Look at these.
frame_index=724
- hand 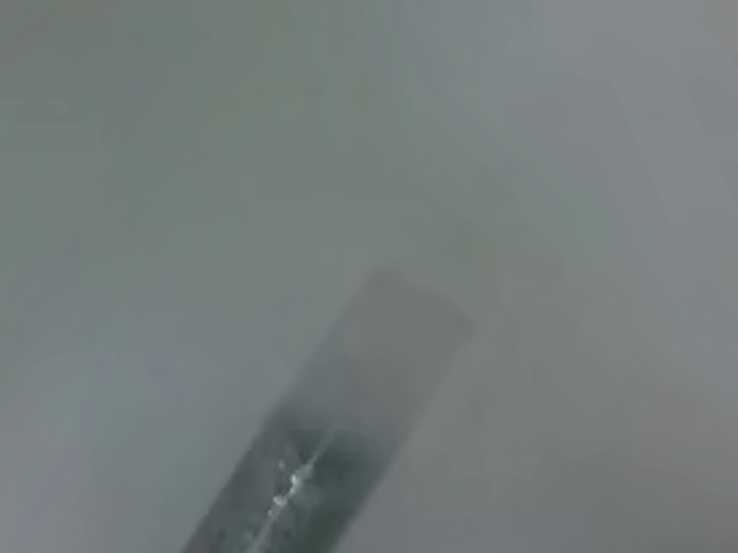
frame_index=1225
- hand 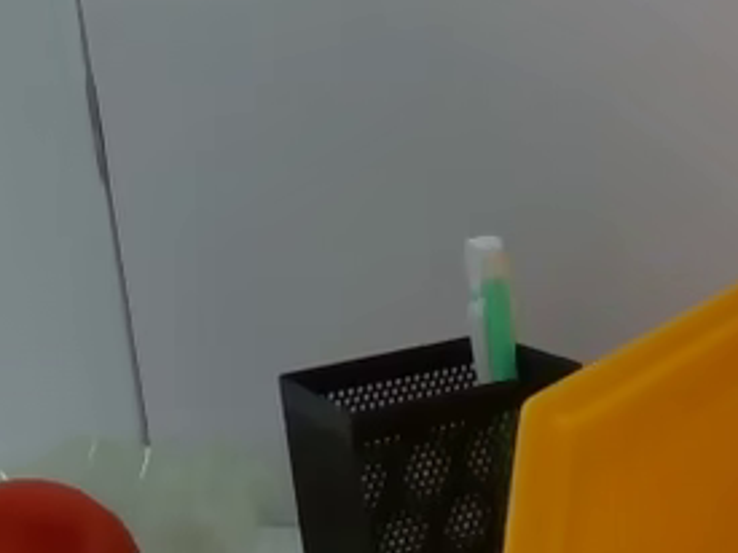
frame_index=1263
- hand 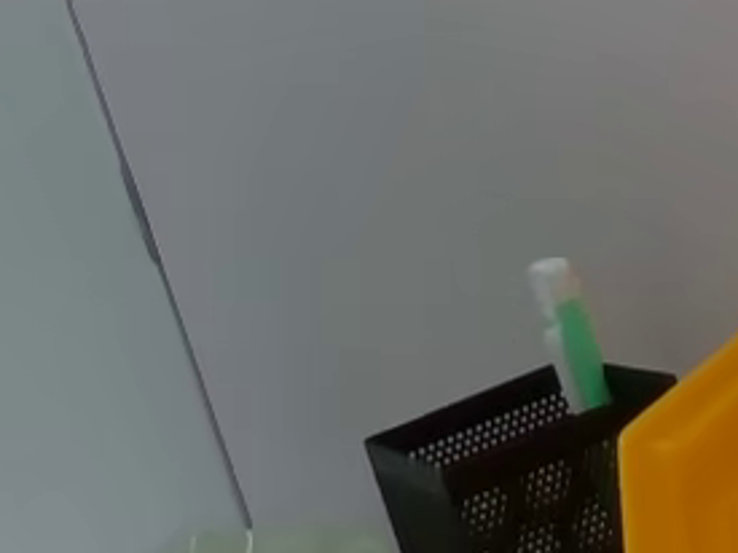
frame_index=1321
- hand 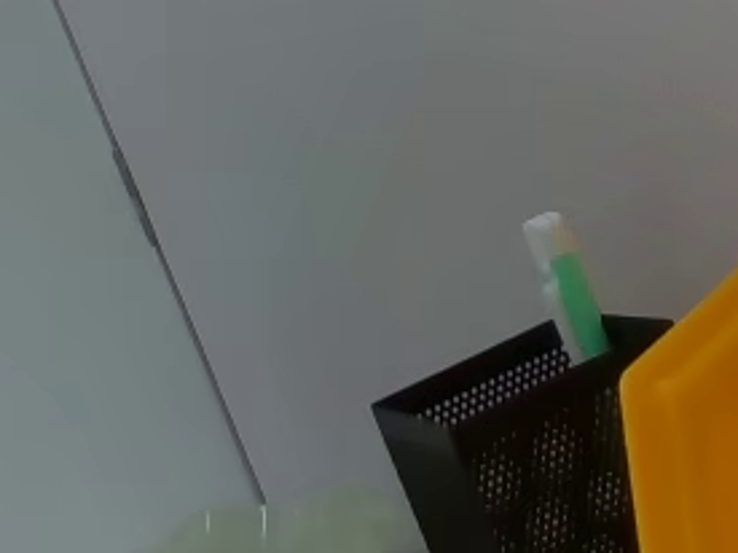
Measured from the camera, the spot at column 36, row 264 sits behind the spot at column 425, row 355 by 11.5 cm.
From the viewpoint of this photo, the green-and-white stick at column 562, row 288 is 48.8 cm away.
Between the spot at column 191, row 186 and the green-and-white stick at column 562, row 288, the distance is 26.1 cm.
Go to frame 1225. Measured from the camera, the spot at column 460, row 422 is 45.6 cm away.
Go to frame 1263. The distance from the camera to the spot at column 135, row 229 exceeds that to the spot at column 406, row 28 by 11.5 cm.
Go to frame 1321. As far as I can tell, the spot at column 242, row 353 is 72.4 cm from the camera.
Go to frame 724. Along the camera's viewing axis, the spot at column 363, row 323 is 19.5 cm out.
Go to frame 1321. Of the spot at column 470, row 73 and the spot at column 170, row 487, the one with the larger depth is the spot at column 170, row 487.
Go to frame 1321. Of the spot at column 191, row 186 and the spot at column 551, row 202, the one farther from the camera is the spot at column 191, row 186.
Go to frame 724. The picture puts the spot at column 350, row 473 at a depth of 19.4 cm.
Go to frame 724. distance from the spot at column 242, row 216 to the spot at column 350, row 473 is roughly 3.4 cm
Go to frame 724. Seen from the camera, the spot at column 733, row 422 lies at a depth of 19.1 cm.
